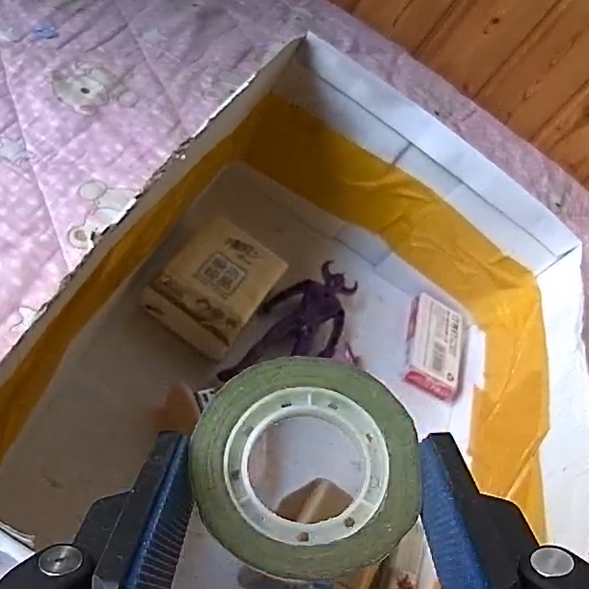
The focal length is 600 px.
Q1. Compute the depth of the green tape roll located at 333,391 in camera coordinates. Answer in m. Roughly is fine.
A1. Somewhere near 0.12 m.

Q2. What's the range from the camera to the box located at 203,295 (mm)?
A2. Depth: 312 mm.

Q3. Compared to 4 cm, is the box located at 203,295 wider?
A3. Yes

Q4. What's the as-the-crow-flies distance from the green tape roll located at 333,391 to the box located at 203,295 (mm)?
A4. 199 mm or so.

